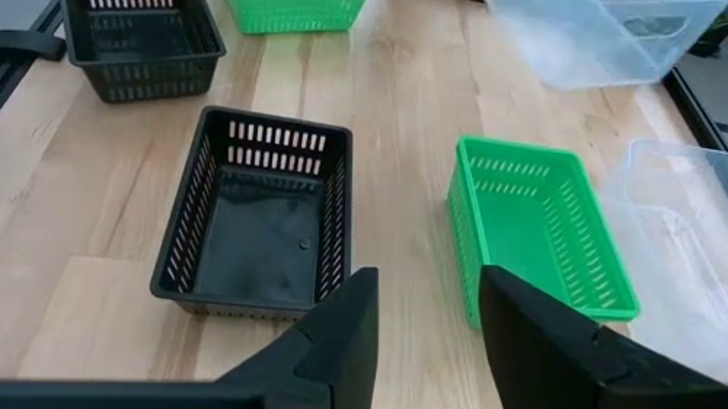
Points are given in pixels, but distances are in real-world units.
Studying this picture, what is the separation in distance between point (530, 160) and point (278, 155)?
8.23 inches

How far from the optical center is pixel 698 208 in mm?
475

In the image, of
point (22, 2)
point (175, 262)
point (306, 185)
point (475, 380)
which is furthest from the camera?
point (22, 2)

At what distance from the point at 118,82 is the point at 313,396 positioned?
387 millimetres

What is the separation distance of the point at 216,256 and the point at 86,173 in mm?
118

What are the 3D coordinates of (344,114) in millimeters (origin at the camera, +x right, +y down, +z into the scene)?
(-18, -85, 451)

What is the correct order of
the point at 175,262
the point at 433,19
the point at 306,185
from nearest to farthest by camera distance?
the point at 175,262 < the point at 306,185 < the point at 433,19

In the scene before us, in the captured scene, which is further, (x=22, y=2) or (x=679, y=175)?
(x=22, y=2)

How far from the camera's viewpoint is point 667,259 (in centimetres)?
42.5

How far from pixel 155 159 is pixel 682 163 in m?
0.467

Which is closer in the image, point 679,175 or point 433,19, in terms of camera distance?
point 679,175

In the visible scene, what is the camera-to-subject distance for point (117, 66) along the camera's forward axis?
14.07 inches

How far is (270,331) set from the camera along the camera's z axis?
1.025 ft

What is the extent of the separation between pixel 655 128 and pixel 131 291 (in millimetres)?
575

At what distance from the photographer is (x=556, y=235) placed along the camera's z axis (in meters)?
0.394

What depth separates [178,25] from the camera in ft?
1.551

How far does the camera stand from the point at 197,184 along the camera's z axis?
12.71 inches

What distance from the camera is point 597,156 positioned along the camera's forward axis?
1.634 ft

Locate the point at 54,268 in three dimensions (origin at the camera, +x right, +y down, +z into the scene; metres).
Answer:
(-0.196, 0.041, 0.308)

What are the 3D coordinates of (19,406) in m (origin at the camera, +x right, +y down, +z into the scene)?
(-0.026, 0.015, 0.037)

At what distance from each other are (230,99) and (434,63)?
9.20 inches

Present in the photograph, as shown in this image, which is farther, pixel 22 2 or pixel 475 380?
pixel 22 2

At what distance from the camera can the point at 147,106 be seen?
1.326 feet
